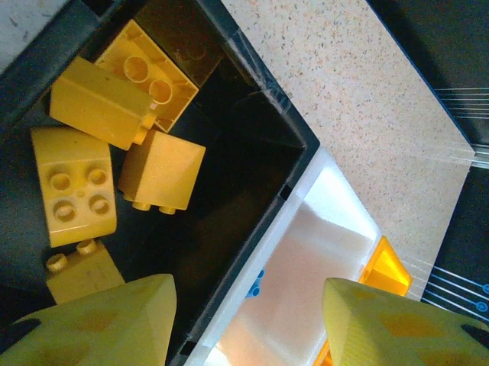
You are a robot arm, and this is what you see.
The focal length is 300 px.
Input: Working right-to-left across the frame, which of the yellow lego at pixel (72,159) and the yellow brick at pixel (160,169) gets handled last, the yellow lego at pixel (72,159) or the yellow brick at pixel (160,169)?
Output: the yellow lego
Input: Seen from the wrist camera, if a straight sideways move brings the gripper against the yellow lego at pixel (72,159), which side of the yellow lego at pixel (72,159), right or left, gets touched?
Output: right
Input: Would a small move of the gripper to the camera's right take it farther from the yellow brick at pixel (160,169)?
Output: yes
